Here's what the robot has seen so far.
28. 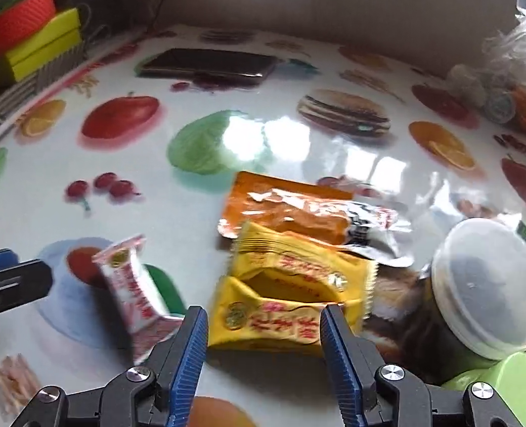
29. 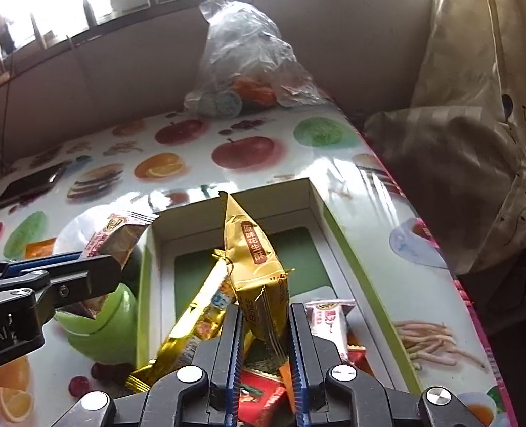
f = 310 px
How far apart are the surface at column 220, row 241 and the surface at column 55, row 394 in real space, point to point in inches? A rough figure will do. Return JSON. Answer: {"estimate_in": 8}
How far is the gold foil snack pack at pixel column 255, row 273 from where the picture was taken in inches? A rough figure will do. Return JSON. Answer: {"estimate_in": 4}
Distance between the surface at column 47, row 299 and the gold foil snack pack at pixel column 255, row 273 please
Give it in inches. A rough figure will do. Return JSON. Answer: {"estimate_in": 3}
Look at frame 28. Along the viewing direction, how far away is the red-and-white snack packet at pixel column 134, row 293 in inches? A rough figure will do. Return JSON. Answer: {"estimate_in": 6}
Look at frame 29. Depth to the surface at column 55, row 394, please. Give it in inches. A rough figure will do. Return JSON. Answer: {"estimate_in": 7}
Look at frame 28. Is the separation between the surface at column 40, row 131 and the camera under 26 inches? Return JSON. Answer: {"estimate": true}
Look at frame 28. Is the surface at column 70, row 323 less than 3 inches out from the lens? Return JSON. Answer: {"estimate": false}
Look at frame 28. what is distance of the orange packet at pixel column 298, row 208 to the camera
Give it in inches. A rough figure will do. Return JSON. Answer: {"estimate_in": 8}
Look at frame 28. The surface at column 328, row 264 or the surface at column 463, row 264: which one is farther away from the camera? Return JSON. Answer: {"estimate": "surface at column 328, row 264"}
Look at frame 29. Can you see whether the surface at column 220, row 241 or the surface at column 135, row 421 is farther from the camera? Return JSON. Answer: {"estimate": "surface at column 220, row 241"}
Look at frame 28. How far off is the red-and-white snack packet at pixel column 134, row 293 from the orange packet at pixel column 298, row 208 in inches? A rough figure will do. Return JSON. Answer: {"estimate_in": 4}
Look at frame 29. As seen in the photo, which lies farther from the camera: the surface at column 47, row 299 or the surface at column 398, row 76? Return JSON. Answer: {"estimate": "surface at column 398, row 76"}
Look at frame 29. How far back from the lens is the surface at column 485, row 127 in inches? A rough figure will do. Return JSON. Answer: {"estimate_in": 17}
